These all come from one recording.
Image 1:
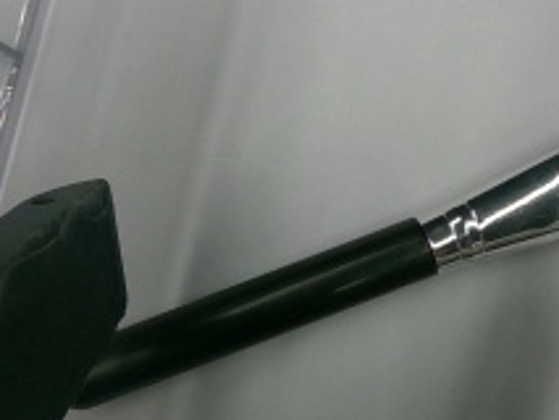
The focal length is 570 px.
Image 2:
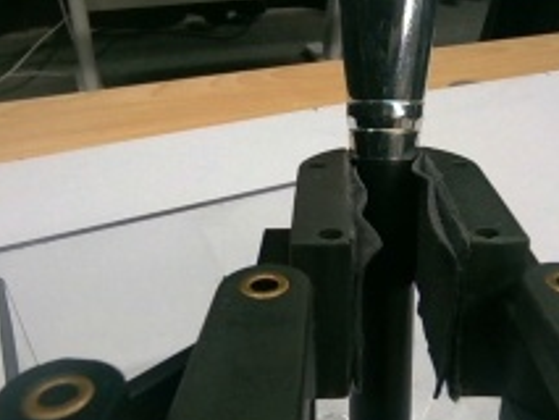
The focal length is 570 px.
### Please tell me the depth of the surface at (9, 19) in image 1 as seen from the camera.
approx. 121 millimetres

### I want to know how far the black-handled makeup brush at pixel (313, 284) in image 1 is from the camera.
approx. 105 millimetres

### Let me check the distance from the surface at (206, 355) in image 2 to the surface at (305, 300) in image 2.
approx. 14 millimetres

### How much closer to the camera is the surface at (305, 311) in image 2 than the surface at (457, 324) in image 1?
41 millimetres

